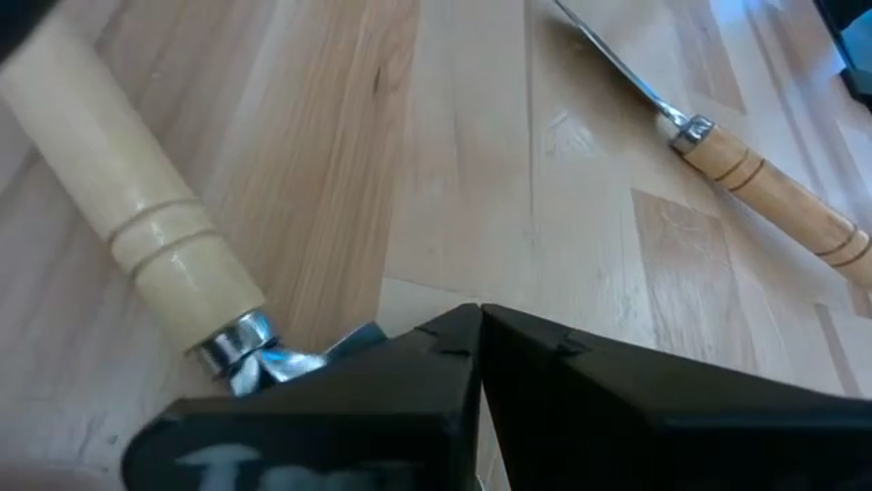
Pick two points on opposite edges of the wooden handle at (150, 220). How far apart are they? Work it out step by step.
Real size ≈ 5.9 cm
Edge pixels: (27, 44), (223, 325)
Apparent size = √((223 - 27)² + (325 - 44)²) = 343 px
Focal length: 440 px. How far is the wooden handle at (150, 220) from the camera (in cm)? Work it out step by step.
Depth = focal length × real size / apparent size = 440 × 5.9 / 343 = 7.6 cm
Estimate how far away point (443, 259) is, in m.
0.118
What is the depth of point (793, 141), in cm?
23.1
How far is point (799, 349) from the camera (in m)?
0.162
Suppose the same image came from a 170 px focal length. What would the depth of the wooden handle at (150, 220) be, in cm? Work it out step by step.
Depth = focal length × real size / apparent size = 170 × 5.9 / 343 = 2.9 cm
